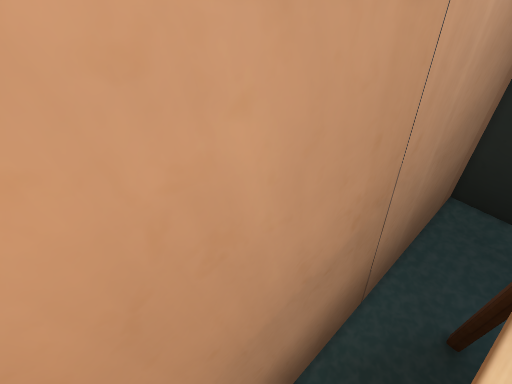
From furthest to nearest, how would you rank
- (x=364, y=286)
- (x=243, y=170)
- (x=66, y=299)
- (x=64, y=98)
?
(x=364, y=286) → (x=243, y=170) → (x=66, y=299) → (x=64, y=98)

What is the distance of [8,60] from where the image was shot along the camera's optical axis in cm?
15.9

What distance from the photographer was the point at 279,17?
0.268 meters

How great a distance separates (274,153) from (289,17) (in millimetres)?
150

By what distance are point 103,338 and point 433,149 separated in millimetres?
1007

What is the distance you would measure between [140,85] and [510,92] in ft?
5.471

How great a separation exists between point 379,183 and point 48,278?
2.258 feet

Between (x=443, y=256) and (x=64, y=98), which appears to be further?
(x=443, y=256)

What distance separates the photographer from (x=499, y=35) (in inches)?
31.15

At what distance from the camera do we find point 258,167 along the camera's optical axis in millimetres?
357

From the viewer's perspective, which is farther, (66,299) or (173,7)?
(66,299)

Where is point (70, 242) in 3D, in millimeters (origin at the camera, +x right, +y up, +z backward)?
(-155, -42, -237)

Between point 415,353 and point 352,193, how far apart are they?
3.707 ft

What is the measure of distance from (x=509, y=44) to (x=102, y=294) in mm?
1299

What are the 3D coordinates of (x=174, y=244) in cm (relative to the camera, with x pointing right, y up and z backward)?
(-9.3, -6.0, -32.3)

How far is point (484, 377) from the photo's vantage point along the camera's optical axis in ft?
1.937

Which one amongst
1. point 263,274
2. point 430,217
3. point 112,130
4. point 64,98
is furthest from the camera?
point 430,217

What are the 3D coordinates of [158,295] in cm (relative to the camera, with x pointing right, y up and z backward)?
(-12.0, -12.7, -34.8)

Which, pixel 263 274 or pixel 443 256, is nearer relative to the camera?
pixel 263 274

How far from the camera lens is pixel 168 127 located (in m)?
0.246

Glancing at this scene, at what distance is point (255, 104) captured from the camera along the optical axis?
0.301 metres

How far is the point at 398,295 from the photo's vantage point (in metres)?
1.482

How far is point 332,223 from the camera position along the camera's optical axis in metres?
0.631
